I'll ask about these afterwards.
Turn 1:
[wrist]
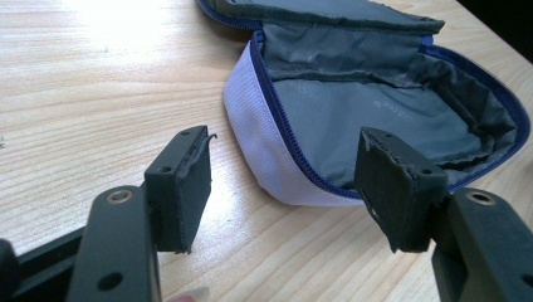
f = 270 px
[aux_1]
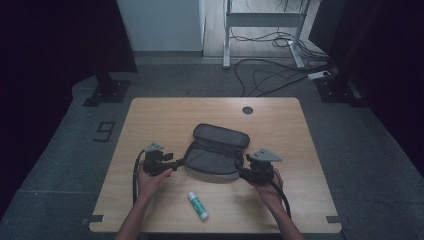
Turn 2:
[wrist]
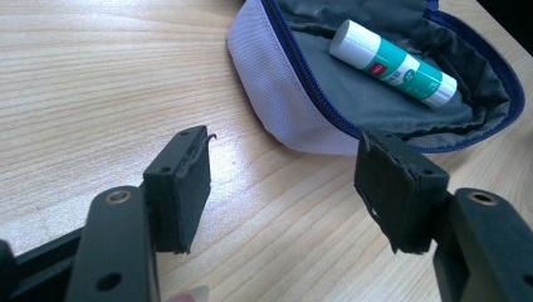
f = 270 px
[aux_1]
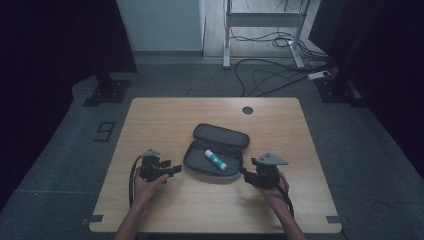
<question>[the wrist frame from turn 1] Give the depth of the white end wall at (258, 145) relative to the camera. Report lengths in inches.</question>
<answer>~5.5 in</answer>
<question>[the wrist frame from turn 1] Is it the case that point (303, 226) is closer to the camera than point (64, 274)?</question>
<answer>no</answer>
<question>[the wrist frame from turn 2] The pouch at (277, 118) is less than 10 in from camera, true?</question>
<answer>yes</answer>
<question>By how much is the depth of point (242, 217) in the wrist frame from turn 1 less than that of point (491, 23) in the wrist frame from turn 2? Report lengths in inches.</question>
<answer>11.0 in</answer>
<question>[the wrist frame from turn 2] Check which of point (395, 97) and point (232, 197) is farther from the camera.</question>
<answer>point (395, 97)</answer>
